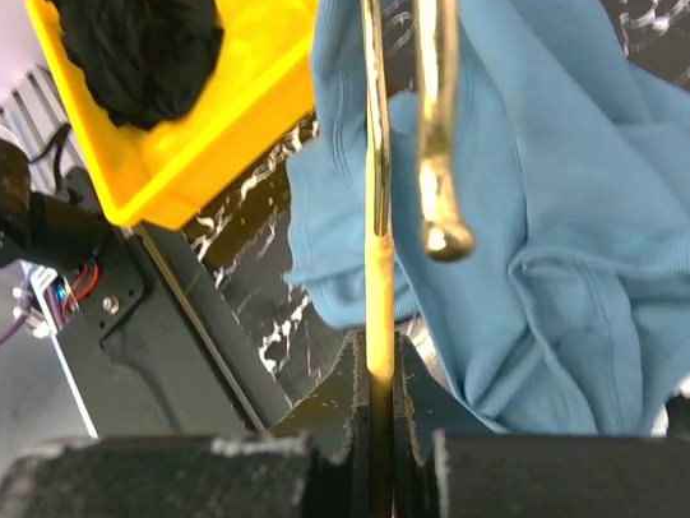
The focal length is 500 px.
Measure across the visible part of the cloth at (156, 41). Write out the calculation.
True size ~ 15.5 cm
Edge pixels: (71, 61), (218, 27)
Size in the image = sqrt((218 - 71)**2 + (61 - 27)**2) = 151 px
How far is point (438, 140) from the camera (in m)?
0.094
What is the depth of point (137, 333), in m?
0.427
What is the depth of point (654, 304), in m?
0.269
